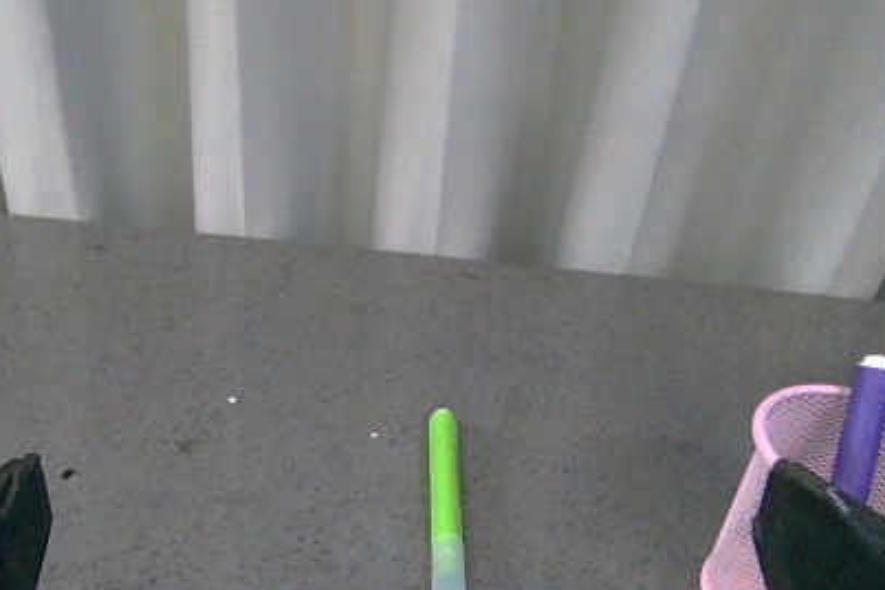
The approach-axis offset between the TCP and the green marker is 28 cm.
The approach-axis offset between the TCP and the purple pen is 22 cm.
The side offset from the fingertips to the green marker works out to 6 cm to the right.
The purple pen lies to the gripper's right.
